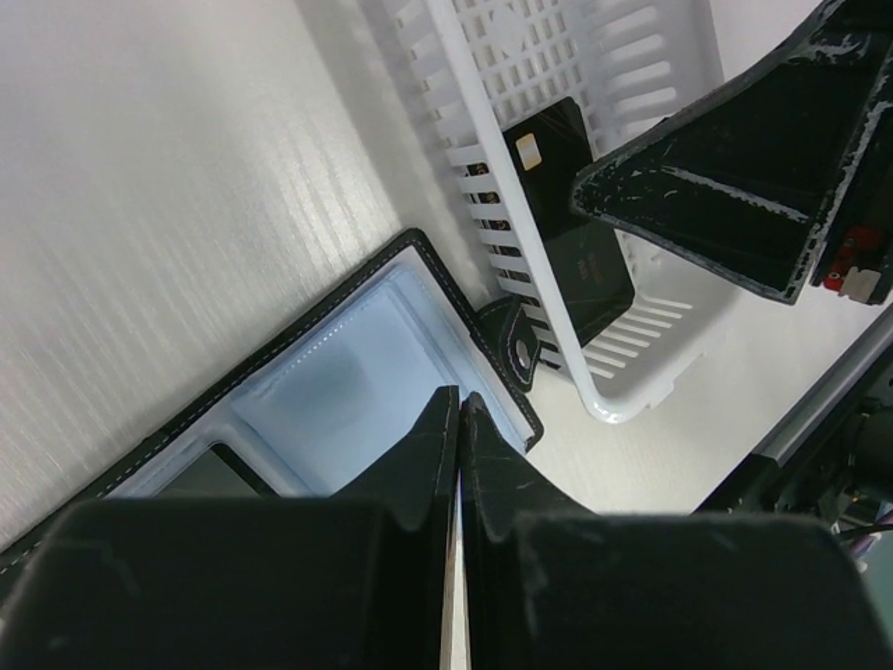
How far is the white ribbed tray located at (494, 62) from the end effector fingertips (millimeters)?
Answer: 124
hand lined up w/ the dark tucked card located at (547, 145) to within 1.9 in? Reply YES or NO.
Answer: YES.
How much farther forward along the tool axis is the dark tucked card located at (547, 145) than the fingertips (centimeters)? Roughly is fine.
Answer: 10
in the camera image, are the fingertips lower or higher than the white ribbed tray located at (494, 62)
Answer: Lower.
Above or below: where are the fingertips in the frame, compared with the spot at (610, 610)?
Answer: Above.
